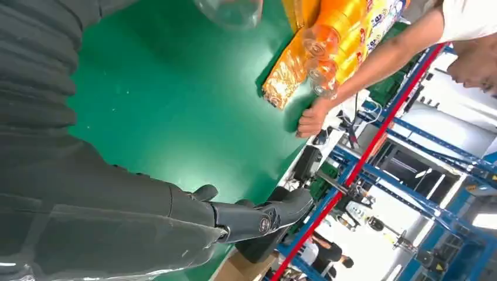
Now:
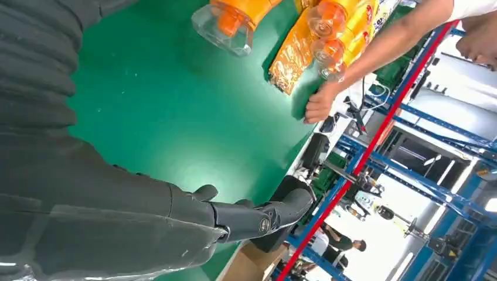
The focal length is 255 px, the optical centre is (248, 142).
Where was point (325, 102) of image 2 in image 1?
[318, 118]
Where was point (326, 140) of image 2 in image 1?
[318, 153]
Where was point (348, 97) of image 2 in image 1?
[341, 111]
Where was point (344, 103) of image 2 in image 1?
[337, 117]
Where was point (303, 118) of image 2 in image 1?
[295, 132]
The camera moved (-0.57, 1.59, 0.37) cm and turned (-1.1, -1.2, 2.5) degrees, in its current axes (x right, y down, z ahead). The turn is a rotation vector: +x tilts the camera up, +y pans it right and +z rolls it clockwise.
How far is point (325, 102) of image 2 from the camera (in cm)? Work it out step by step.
Match in image 1: (318, 118)
Lens distortion: small
Without the rotation = (318, 118) rotated by (1.1, 1.2, -2.5) degrees = (323, 110)
Parallax in y = 110 − 102 = 8 px, too small to triangulate
Estimated depth ≈ 62.6 cm
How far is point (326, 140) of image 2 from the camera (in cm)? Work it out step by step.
Match in image 1: (318, 153)
Lens distortion: small
Without the rotation = (318, 153) rotated by (1.1, 1.2, -2.5) degrees = (324, 145)
Parallax in y = 145 − 140 = 5 px, too small to triangulate
Estimated depth ≈ 85.9 cm
